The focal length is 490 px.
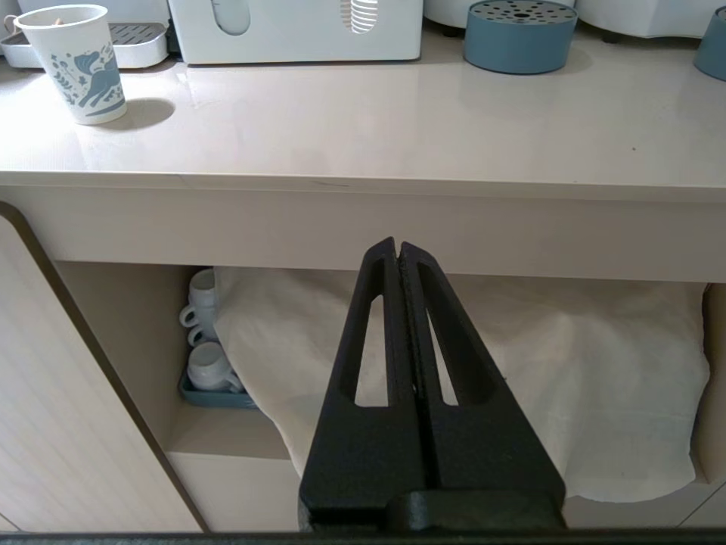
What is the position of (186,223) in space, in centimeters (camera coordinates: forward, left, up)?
(43.1, 15.6, 4.3)

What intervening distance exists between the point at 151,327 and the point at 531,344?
52.5 cm

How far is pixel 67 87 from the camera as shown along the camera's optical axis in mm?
437

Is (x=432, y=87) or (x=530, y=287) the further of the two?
(x=530, y=287)

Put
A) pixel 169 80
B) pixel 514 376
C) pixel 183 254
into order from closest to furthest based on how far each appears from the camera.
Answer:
pixel 183 254 < pixel 169 80 < pixel 514 376

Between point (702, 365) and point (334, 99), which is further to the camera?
point (702, 365)

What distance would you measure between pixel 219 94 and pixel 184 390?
0.47 metres

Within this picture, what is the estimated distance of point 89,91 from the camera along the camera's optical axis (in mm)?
445

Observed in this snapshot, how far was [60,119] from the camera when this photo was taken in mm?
480

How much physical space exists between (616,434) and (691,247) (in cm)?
38.6

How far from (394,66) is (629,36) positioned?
0.32m

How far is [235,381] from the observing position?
0.77 m

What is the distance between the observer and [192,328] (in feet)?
2.67

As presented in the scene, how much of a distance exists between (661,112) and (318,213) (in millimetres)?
340

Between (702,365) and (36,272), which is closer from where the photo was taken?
(36,272)

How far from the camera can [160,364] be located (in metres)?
0.72

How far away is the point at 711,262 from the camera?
0.43 meters

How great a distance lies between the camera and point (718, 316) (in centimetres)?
68.8

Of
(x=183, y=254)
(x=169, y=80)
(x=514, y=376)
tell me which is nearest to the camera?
(x=183, y=254)

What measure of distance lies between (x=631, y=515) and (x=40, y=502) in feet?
3.34

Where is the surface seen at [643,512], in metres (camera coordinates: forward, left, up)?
(0.762, -0.437, -0.374)

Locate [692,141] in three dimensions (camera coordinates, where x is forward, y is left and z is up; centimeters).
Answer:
(42.7, -28.4, 11.3)

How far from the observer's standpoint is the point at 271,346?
0.71 metres
